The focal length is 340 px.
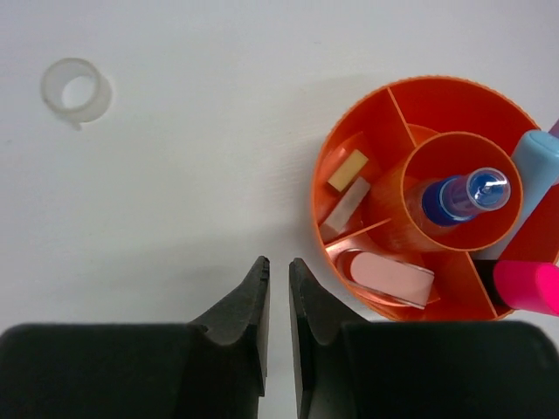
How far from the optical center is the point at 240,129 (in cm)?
29.8

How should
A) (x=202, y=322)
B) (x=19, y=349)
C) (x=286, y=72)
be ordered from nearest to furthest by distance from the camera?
(x=19, y=349), (x=202, y=322), (x=286, y=72)

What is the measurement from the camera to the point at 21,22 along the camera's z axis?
0.308 metres

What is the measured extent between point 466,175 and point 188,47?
0.881 feet

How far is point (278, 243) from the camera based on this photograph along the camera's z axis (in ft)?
0.939

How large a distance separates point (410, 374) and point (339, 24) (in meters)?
0.339

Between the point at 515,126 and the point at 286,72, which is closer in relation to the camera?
the point at 515,126

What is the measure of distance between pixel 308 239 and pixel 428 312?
10.5cm

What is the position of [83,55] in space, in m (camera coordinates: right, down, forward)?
(-0.180, -0.140, 0.304)

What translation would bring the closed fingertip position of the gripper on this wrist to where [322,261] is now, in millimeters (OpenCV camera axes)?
(34, 18, 136)

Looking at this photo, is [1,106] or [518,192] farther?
[1,106]

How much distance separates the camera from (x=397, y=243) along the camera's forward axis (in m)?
0.207

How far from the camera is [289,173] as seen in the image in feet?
0.963

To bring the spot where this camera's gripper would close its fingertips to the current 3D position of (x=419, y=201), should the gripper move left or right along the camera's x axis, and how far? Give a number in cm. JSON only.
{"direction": "right", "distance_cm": 7.1}

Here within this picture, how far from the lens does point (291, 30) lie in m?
0.310

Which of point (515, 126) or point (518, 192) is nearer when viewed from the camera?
point (518, 192)

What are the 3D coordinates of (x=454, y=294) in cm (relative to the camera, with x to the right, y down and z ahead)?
(11.1, 5.4, 22.1)

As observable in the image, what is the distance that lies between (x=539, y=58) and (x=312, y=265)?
0.280 metres

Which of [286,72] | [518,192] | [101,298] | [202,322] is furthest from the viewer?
[286,72]

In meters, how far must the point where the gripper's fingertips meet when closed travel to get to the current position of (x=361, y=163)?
0.125

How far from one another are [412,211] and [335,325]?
0.116 m

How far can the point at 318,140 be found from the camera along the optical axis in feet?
0.976

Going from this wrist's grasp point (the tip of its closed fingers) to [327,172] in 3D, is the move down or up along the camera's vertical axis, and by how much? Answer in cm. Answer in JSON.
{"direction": "up", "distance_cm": 5.2}

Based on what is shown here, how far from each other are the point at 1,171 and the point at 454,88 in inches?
14.14

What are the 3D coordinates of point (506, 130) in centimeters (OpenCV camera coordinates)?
(14.2, -5.2, 21.7)

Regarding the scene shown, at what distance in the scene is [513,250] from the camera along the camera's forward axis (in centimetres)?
21.0

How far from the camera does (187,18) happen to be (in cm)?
31.0
